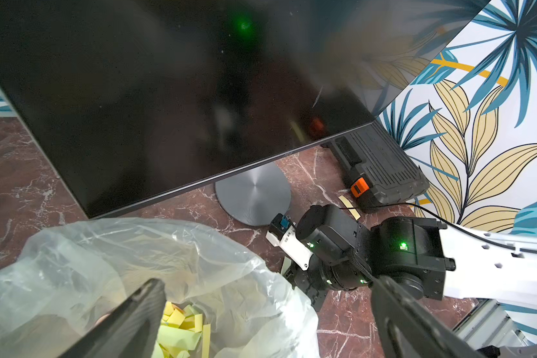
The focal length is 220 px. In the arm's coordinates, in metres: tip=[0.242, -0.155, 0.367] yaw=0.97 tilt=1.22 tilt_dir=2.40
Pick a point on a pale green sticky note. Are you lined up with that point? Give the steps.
Pale green sticky note: at (178, 338)
Where the gripper would land if lowered vertically: (193, 341)
Error right in the image ~ -0.019 m
Error up in the image ~ 0.004 m
Image right, in the arm's axes = (cos(yaw), sin(yaw)) = (cos(0.97), sin(0.97)) = (0.565, 0.825)
Image up, in the arm's axes = (-sin(yaw), cos(yaw)) = (-0.825, 0.565)
Move = error right * image right + error up * image up = -0.019 * (0.565, 0.825) + 0.004 * (-0.825, 0.565) = (-0.014, -0.013) m
New position = tip + move = (0.242, -0.155) + (-0.014, -0.013) = (0.228, -0.168) m
Length of the move = sqrt((-0.014)**2 + (-0.013)**2) = 0.019 m
Lined up (within 0.02 m)? 0.019 < 0.02, so yes
